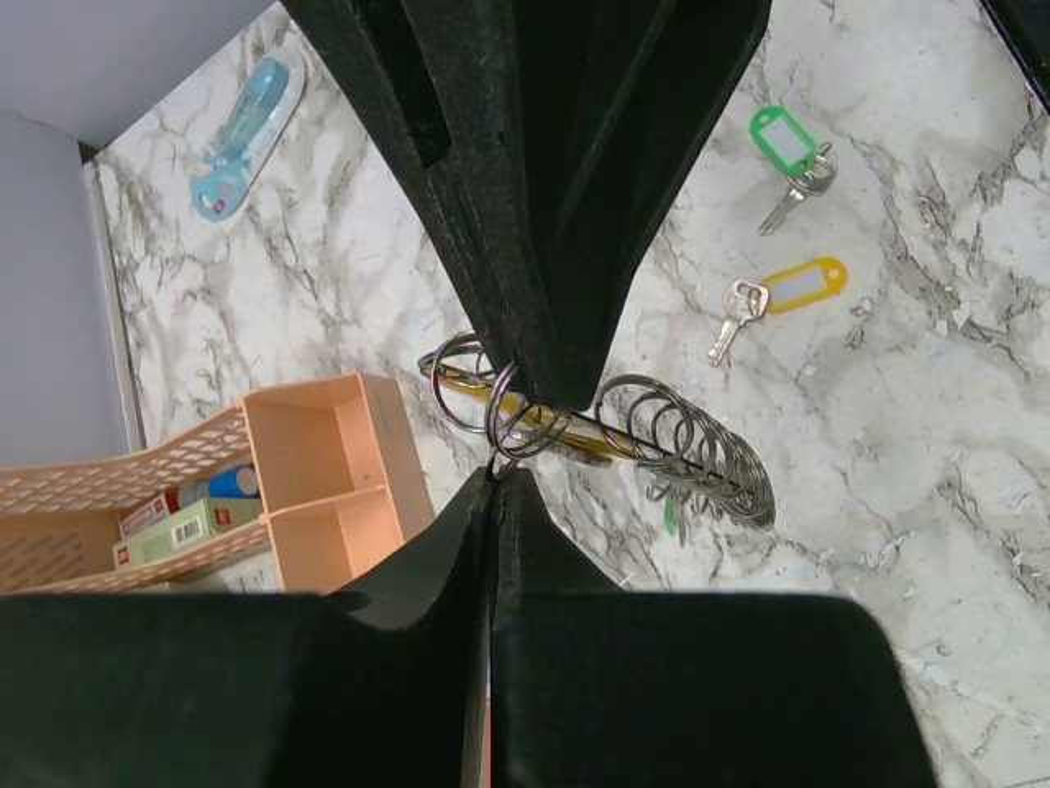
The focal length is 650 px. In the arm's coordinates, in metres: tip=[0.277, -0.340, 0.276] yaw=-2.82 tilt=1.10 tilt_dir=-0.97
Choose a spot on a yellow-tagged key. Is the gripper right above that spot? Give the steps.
Yellow-tagged key: at (822, 278)
Going straight down, the gripper lands at: (718, 493)
Error right in the image ~ 0.064 m
Error up in the image ~ 0.120 m
Image right, in the arm's axes = (cos(yaw), sin(yaw)) = (cos(-2.82), sin(-2.82)) = (-0.949, -0.316)
Image up, in the arm's axes = (-sin(yaw), cos(yaw)) = (0.316, -0.949)
Move = error right * image right + error up * image up = 0.064 * (-0.949, -0.316) + 0.120 * (0.316, -0.949) = (-0.023, -0.134) m
New position = tip + move = (0.277, -0.340) + (-0.023, -0.134) = (0.254, -0.474) m
Distance to move = sqrt((-0.023)**2 + (-0.134)**2) = 0.136 m
Lined up (within 0.02 m)? 0.136 >= 0.02, so no
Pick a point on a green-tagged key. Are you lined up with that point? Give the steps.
Green-tagged key: at (778, 132)
Going straight down, the gripper lands at: (718, 493)
Error right in the image ~ 0.047 m
Error up in the image ~ 0.210 m
Image right, in the arm's axes = (cos(yaw), sin(yaw)) = (cos(-2.82), sin(-2.82)) = (-0.949, -0.316)
Image up, in the arm's axes = (-sin(yaw), cos(yaw)) = (0.316, -0.949)
Move = error right * image right + error up * image up = 0.047 * (-0.949, -0.316) + 0.210 * (0.316, -0.949) = (0.022, -0.214) m
New position = tip + move = (0.277, -0.340) + (0.022, -0.214) = (0.299, -0.554) m
Distance to move = sqrt(0.022**2 + (-0.214)**2) = 0.215 m
Lined up (within 0.02 m)? 0.215 >= 0.02, so no
